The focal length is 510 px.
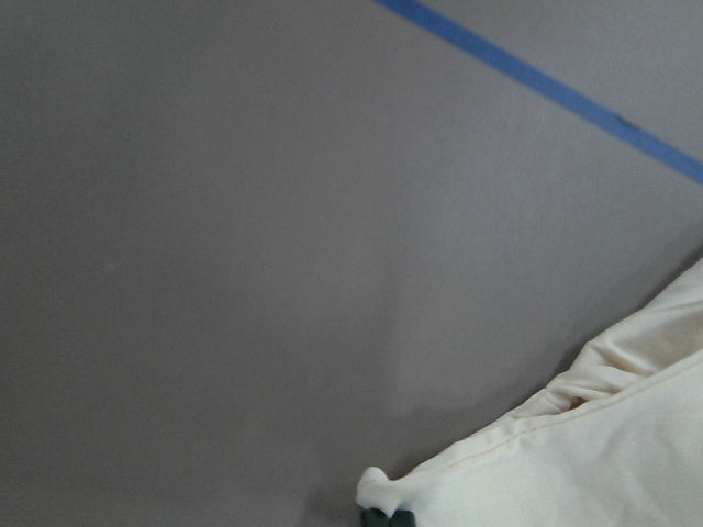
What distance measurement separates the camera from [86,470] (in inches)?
6.39

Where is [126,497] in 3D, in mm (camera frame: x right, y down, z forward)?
(-73, 75, 166)

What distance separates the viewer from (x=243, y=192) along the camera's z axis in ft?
0.610

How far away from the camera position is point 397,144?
20.3cm

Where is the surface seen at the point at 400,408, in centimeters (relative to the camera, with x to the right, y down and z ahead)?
(1.8, 5.4, 19.2)

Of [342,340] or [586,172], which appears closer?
[342,340]

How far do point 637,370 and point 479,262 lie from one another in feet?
0.262

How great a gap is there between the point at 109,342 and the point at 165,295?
2.3cm

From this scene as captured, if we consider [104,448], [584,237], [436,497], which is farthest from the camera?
[584,237]

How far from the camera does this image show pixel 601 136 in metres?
0.227

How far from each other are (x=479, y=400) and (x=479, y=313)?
3.4 cm

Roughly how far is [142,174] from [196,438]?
0.305 feet

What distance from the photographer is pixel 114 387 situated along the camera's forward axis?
167 mm

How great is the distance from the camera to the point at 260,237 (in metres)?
0.186

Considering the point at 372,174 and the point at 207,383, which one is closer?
the point at 207,383

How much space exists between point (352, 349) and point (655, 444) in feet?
0.425

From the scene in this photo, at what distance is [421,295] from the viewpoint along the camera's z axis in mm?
198

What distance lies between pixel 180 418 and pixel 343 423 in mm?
56

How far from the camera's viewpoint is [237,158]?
0.615ft

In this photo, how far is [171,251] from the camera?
17.7 cm

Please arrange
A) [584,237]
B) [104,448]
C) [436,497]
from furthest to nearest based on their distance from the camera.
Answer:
[584,237] > [436,497] > [104,448]

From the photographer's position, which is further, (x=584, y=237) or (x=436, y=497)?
(x=584, y=237)

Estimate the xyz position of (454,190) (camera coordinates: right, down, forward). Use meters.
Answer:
(0.041, -0.031, 0.207)
